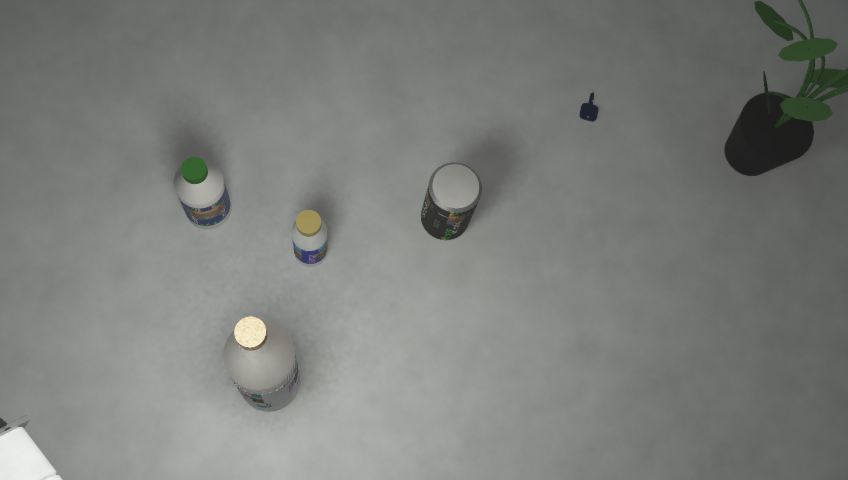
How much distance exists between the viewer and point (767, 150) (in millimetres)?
1258

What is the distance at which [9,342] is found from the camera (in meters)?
1.183

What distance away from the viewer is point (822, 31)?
56.29 inches

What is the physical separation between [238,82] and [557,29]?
0.466 meters

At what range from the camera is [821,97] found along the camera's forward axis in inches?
46.23

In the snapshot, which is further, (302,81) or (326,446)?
(302,81)

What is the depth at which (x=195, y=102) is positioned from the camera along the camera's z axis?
1.302m

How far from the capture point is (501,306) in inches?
49.43

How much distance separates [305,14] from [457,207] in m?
0.403

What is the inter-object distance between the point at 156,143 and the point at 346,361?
0.392m

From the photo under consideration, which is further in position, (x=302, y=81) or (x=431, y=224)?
(x=302, y=81)

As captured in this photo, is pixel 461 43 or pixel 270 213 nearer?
pixel 270 213

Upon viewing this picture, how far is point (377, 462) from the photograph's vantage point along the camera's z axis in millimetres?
1181

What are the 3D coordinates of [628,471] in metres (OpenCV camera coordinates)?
(0.259, 0.293, 1.206)

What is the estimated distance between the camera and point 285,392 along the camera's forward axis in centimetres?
109.7

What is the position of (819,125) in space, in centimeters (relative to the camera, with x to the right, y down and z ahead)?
(57.4, -16.6, 138.1)

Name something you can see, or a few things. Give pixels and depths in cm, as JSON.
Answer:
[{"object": "can", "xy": [450, 200], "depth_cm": 116.3}]

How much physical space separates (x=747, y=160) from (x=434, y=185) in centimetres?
44.7
